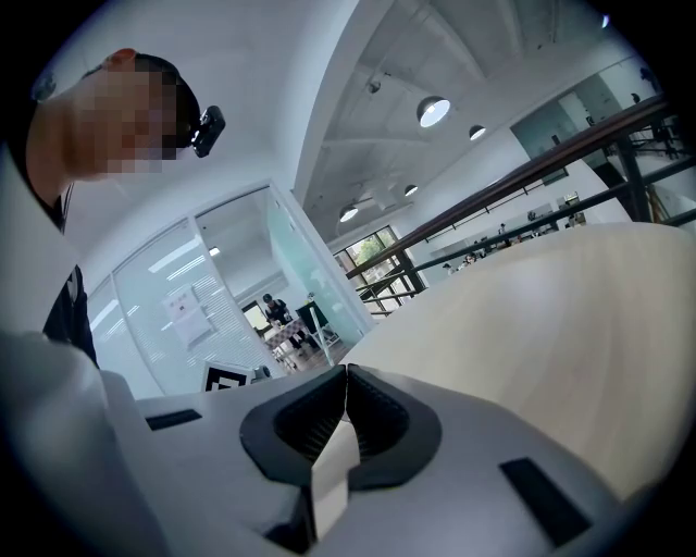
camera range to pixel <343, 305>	1.7 m
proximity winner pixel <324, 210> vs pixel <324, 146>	pixel <324, 146>
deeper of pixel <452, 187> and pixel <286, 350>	pixel <452, 187>
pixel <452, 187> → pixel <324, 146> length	4.7 m
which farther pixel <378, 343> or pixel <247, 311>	pixel <247, 311>
